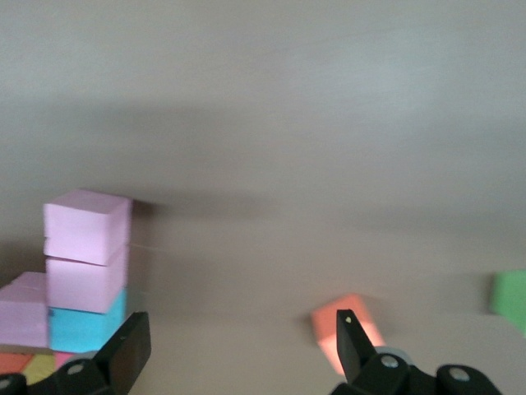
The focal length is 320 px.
**Question:** Shift the hand to face the orange block seen at (327, 323): how much over and up or down in mm? Count right and up as positive.
**Answer:** [90, -121]

**Question:** How far past the fingertips, in the pointing direction, is the orange block seen at (327, 323) in mm?
**Answer:** 215

